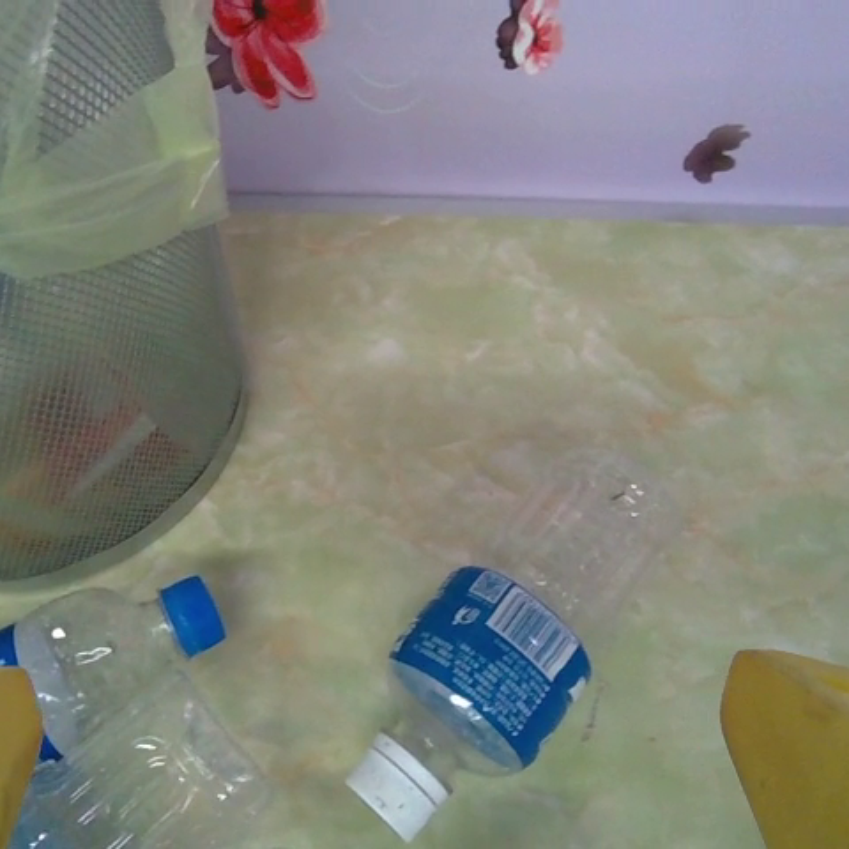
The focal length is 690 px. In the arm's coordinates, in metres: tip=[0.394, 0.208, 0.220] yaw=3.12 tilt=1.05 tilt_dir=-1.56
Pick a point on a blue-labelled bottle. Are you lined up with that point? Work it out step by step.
Blue-labelled bottle: at (492, 664)
Where the gripper would land if lowered straight down: (411, 822)
Gap right in the image ≈ 0.029 m
Gap up in the image ≈ 0.045 m
Image right, in the arm's axes = (cos(yaw), sin(yaw)) = (cos(3.12), sin(3.12)) = (-1.000, 0.022)
Image up, in the arm's axes = (-sin(yaw), cos(yaw)) = (-0.022, -1.000)
Move = gap right × image right + gap up × image up = 0.029 × (-1.000, 0.022) + 0.045 × (-0.022, -1.000) = (-0.030, -0.044) m
New position = tip + move = (0.394, 0.208) + (-0.030, -0.044) = (0.364, 0.164) m
Distance to move = √((-0.030)² + (-0.044)²) = 0.053 m
Lined up (within 0.02 m)? 0.053 ≥ 0.02, so no
